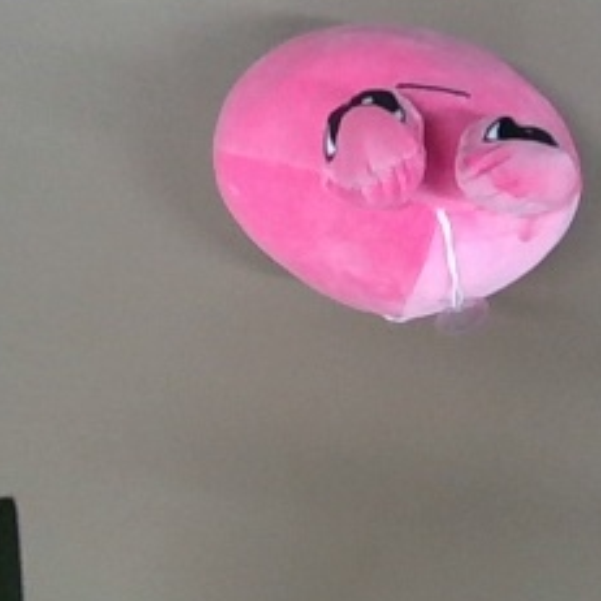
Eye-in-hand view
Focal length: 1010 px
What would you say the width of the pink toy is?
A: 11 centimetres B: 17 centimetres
B
